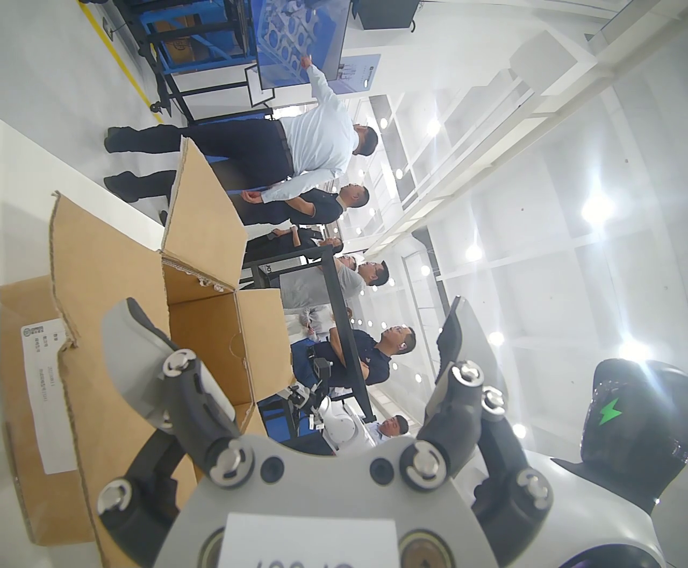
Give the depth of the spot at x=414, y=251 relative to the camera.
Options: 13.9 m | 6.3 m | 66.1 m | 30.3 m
6.3 m
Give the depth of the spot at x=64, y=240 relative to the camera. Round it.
0.1 m
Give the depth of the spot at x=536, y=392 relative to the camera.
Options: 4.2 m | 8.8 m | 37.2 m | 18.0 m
4.2 m
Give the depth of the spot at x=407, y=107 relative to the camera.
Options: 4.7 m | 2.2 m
4.7 m
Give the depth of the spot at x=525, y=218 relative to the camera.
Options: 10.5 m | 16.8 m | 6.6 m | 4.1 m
4.1 m
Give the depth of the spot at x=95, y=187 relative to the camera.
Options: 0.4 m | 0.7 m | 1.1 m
0.4 m
